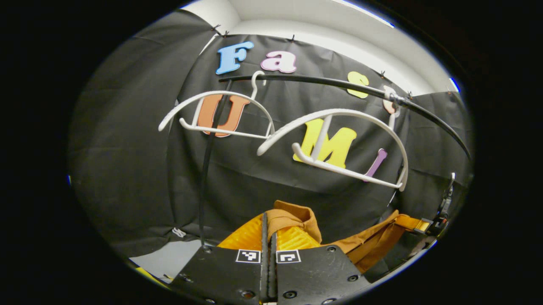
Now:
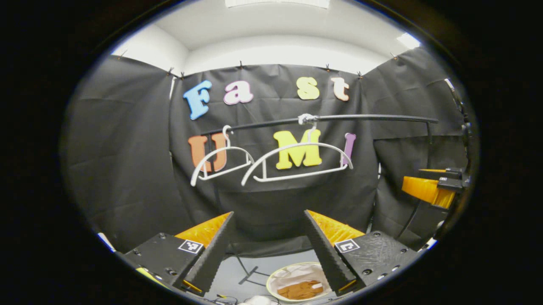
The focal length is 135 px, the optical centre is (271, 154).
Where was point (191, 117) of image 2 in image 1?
[217, 72]
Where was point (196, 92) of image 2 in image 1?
[233, 49]
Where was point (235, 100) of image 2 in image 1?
[274, 67]
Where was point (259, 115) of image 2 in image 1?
[296, 92]
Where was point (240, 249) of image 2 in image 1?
[210, 235]
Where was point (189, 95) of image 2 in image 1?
[225, 51]
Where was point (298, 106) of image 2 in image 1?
[342, 98]
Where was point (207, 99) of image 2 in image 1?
[242, 58]
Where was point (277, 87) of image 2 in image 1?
[326, 71]
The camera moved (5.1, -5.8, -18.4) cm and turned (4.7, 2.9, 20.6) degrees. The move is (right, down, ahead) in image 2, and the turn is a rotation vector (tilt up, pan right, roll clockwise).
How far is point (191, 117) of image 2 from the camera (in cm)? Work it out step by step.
Match in image 1: (217, 72)
Lens distortion: too large to triangulate
Depth ≈ 85.5 cm
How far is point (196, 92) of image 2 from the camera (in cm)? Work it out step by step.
Match in image 1: (233, 49)
Lens distortion: too large to triangulate
Depth ≈ 84.7 cm
